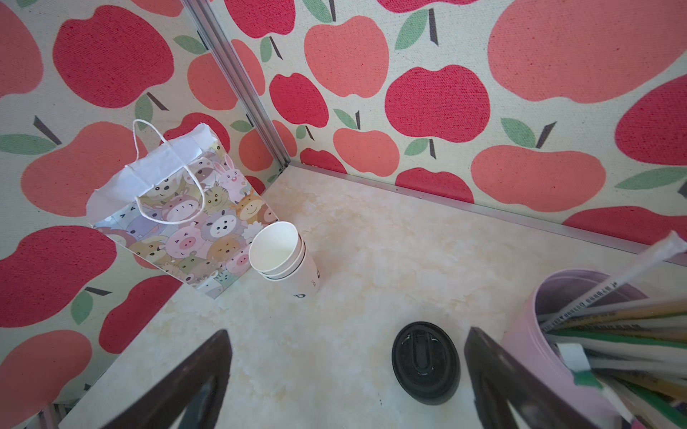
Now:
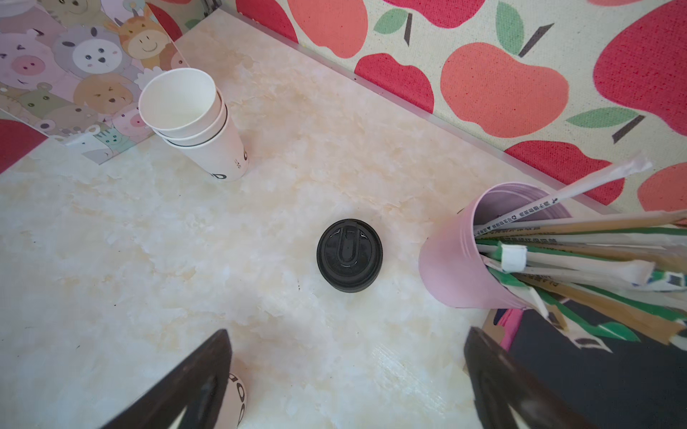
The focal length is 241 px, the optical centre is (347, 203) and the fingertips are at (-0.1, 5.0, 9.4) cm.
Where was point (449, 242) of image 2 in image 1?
[522, 338]
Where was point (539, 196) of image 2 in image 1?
[601, 278]
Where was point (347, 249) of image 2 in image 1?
[421, 355]
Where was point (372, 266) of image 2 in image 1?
[450, 371]
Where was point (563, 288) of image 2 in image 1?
[666, 385]
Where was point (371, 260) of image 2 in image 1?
[448, 364]
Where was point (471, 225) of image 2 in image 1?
[535, 319]
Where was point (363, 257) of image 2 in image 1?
[438, 362]
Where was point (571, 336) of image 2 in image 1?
out of view
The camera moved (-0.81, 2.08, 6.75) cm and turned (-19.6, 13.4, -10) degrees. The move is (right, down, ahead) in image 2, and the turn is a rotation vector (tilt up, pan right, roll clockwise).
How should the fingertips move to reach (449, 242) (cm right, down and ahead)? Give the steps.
Same point in image 1: (522, 338)
Lens distortion: small, but non-square pixels can throw off triangulation
Depth by eye ≈ 26.0 cm
Right of the camera ≈ 11.0 cm
Down from the camera ≈ 3.9 cm
Offset = (right, down, depth) - fingertips = (11.0, 3.9, 26.0) - (-0.1, 5.0, 9.4) = (11.1, -1.1, 16.6) cm
Is that point where the fingertips would close? no
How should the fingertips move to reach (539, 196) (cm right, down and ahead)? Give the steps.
Same point in image 1: (601, 278)
Lens distortion: small
Without the rotation = (601, 278) rotated by (19.6, -13.4, 10) degrees = (488, 217)
Disparity in x = 488 - 539 = -51 px
Pixels from centre = 488 - 347 = 141 px
Depth = (focal length * move right - pixels from centre * move ahead) / disparity = (241 * (-0.81) - 141 * 6.75) / (-51) = (-195.21 - 951.75) / (-51) = -1146.96 / (-51) = 22.5 cm
Right of the camera = (x - centre x) * depth / focal length = (539 - 347) * 22.5 / 241 = 17.9 cm
Down from the camera = (y - centre y) * depth / focal length = (196 - 203) * 22.5 / 241 = -0.7 cm
Offset = (right, down, depth) - fingertips = (17.9, -0.7, 22.5) - (-0.1, 5.0, 9.4) = (18.0, -5.7, 13.1) cm
Is that point where the fingertips would close? no
